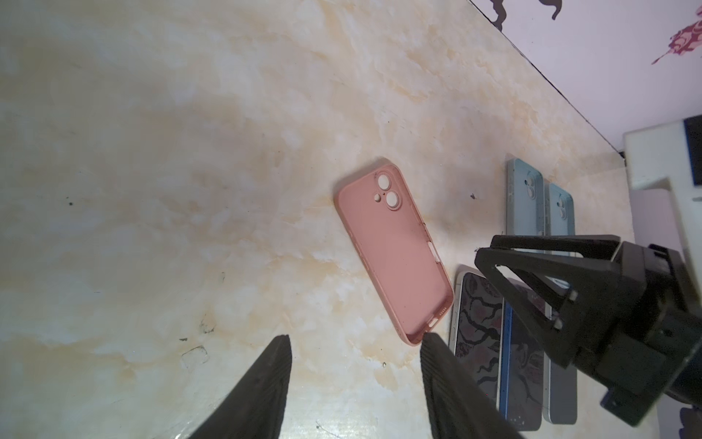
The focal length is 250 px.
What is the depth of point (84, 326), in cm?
13.1
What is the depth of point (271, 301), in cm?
17.7
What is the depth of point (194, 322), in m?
0.154
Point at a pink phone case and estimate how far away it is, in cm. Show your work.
Location: (388, 233)
Endpoints: (361, 176), (434, 325)
Apparent span = sqrt((434 - 361)^2 + (325 - 176)^2) = 166 px
True span: about 15.6 cm
Distance = focal length * true span / apparent span = 250 * 15.6 / 166 = 23.5 cm
